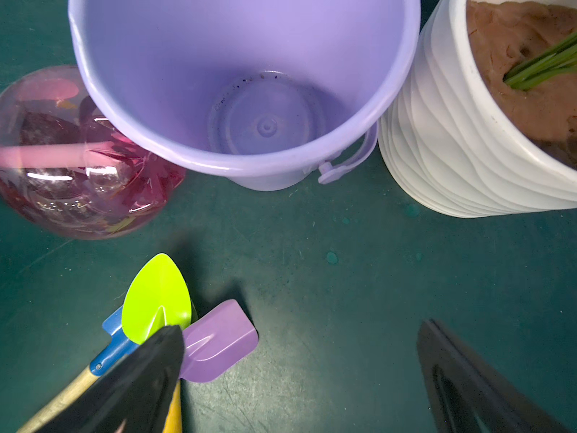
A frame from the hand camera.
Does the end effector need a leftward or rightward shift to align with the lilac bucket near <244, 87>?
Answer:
left
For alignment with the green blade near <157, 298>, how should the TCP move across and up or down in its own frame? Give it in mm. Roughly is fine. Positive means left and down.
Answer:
[149, 116]
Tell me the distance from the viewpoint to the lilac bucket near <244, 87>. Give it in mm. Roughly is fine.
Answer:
326
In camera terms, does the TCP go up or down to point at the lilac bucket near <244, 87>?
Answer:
up
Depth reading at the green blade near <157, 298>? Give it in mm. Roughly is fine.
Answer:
264
